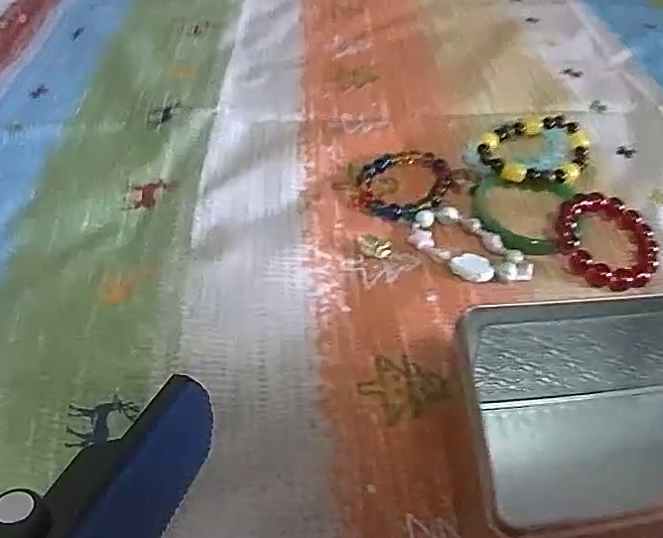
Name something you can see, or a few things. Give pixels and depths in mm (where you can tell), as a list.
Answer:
- striped cloth [271,252]: 339 mm
- green bangle [513,243]
- empty silver tin [627,351]: 239 mm

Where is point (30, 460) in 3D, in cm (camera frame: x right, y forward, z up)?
(-14.1, 24.6, -8.8)

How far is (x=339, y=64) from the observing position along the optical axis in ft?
1.633

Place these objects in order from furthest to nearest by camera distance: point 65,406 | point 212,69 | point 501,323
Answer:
point 212,69 → point 65,406 → point 501,323

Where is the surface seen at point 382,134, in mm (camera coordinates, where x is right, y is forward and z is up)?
(35, 422, 95)

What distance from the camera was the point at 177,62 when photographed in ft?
1.641

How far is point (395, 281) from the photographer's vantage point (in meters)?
0.325

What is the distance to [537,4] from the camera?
0.598m

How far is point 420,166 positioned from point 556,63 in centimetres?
20.7

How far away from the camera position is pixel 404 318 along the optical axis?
307 millimetres

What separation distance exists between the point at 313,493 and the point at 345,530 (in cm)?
2.1

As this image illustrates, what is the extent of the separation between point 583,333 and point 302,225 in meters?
0.179

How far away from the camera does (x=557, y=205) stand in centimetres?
36.7

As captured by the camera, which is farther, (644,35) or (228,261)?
(644,35)

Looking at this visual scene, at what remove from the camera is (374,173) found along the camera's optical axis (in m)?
0.391

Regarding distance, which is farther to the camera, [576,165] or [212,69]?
[212,69]

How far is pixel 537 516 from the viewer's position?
224mm

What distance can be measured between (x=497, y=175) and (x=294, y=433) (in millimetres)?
224
